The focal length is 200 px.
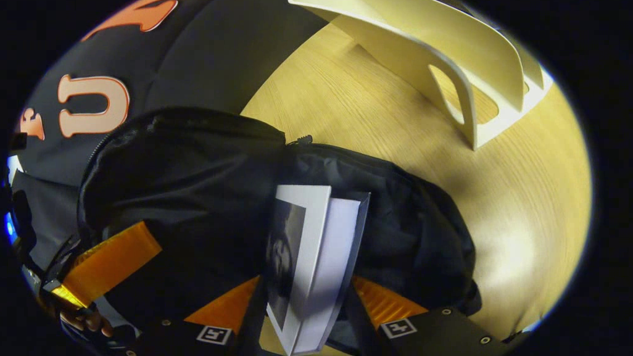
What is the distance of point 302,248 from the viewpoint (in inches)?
4.38

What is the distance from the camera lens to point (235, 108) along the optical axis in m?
0.58

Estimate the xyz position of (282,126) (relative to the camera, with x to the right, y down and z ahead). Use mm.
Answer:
(-71, -128, 409)

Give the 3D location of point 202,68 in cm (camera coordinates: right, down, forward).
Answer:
(-28.6, -34.4, 38.4)

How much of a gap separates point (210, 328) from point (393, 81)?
34.3 centimetres

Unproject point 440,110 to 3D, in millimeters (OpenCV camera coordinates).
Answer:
(154, -97, 195)

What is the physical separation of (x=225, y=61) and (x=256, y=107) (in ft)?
0.61

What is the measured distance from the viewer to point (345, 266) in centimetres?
10.1

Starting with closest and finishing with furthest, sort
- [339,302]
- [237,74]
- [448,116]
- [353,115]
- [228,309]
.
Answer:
[228,309] → [339,302] → [448,116] → [353,115] → [237,74]

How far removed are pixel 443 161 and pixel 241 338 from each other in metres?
0.24

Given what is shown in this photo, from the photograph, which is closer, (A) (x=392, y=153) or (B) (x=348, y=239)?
(B) (x=348, y=239)

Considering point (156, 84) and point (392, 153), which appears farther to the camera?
point (156, 84)

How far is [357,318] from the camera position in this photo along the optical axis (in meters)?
0.08

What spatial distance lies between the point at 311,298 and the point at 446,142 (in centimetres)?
21.7

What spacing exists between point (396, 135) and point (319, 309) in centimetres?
22.6

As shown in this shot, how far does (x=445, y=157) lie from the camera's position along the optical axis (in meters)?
0.18

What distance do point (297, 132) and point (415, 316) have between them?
1.171 feet

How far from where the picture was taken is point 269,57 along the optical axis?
432 mm

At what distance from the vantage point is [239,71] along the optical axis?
1.458 ft

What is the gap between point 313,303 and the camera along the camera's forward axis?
0.09 metres

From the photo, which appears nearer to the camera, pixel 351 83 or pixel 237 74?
pixel 351 83

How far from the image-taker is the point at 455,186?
0.567 feet

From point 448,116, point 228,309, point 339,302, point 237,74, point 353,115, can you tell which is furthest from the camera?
point 237,74
